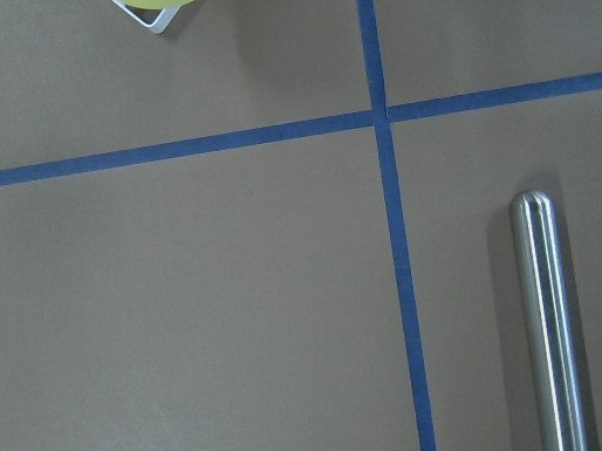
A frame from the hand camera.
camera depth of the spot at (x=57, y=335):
36.0 centimetres
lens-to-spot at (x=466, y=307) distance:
33.5 centimetres
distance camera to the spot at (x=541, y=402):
32.2 centimetres
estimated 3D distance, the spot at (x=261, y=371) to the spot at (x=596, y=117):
25.7 centimetres
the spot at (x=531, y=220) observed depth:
31.4 centimetres
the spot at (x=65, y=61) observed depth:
34.9 centimetres
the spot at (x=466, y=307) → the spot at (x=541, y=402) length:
7.0 centimetres
